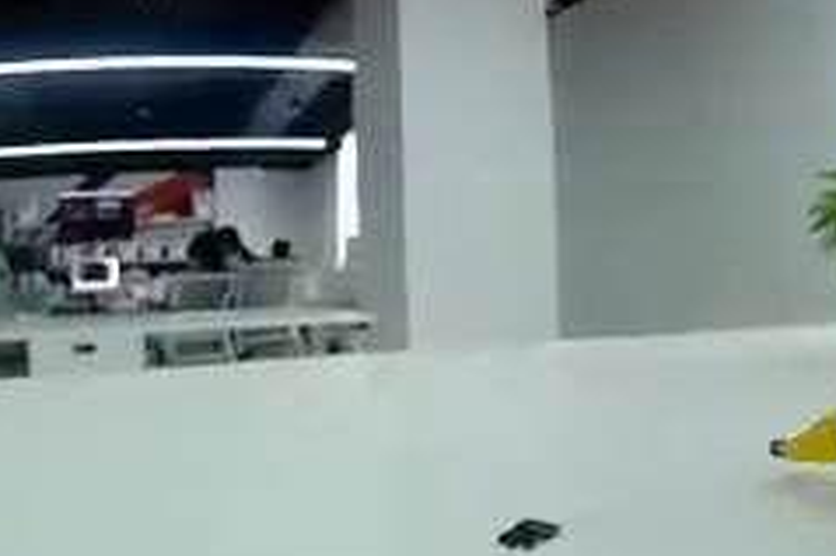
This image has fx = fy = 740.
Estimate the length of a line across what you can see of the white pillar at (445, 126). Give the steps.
Physical size ≈ 102.0 cm
Opposite edges: (358, 128), (550, 124)
Size in the image = √((550 − 358)² + (128 − 124)²) = 192 px
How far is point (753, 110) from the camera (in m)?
2.893
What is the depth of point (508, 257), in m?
3.789
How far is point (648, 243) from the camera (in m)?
3.622
